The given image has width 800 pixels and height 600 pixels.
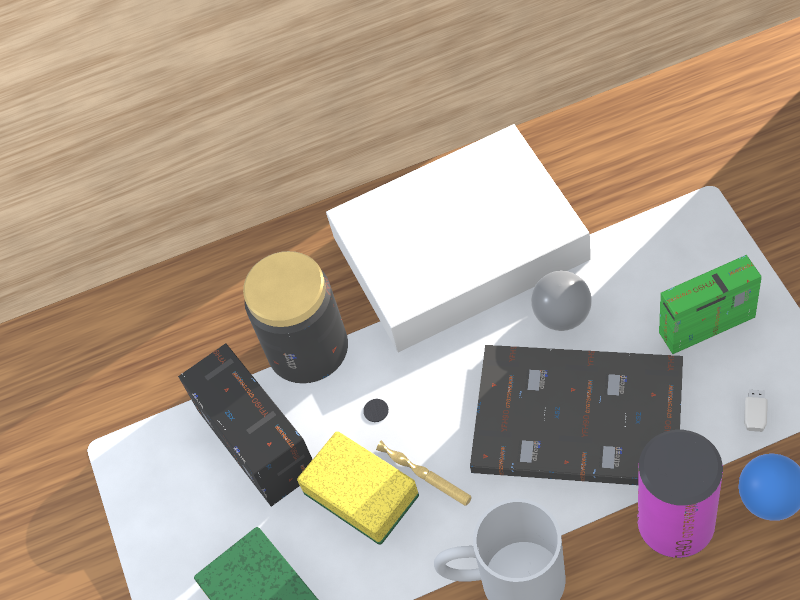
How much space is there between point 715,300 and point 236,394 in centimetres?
43.8

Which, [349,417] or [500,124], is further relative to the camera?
[500,124]

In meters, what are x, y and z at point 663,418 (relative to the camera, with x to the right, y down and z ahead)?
(0.237, 0.106, 1.246)

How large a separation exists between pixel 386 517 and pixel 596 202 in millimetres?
400

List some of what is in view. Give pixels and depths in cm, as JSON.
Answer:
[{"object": "coin", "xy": [376, 410], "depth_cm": 130.5}]

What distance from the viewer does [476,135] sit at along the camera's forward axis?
1.702 meters

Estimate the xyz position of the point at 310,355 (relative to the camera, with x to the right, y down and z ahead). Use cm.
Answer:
(-8.3, 5.1, 128.5)

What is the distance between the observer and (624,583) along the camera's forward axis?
1188 mm

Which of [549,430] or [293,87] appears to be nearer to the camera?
[549,430]

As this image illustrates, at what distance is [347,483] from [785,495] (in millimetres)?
377

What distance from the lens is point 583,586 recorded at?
46.90 inches

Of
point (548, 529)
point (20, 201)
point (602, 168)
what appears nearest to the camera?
point (548, 529)

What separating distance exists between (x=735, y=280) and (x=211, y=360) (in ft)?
1.575

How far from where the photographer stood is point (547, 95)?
5.543ft

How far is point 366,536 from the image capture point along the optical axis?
4.070 feet

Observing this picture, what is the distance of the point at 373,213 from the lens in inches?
53.83

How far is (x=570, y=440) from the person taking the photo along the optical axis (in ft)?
4.093

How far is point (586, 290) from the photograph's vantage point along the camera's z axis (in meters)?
1.293
